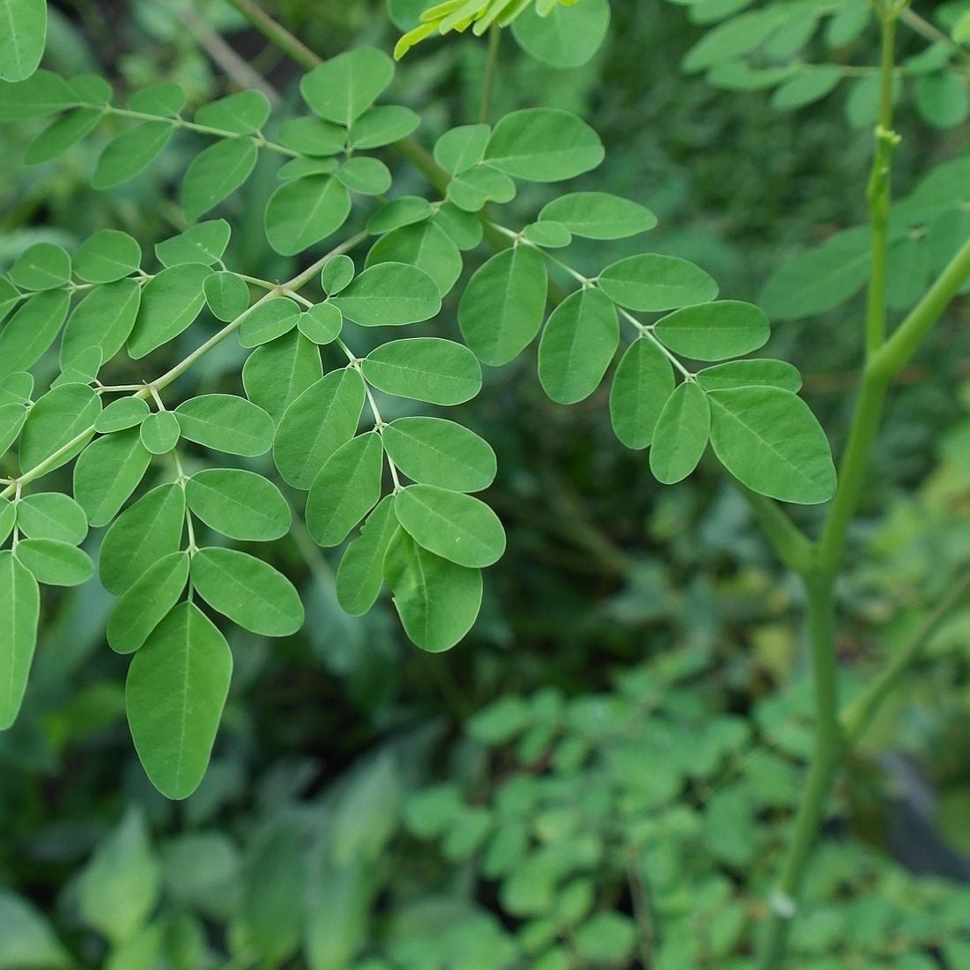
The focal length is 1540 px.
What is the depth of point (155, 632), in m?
0.162
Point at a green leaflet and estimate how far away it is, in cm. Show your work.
Pixel: (179, 698)
Endpoints: (166, 796), (188, 602)
Size in pixels = sqrt((188 - 166)^2 + (796 - 602)^2) = 195 px
Physical size: about 2.0 cm
Distance from the camera = focal length * physical size / size in pixels = 1540 * 2.0 / 195 = 15.8 cm
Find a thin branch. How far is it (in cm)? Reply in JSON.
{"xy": [921, 637], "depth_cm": 22.9}
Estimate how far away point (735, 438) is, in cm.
17.0
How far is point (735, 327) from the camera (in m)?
0.175
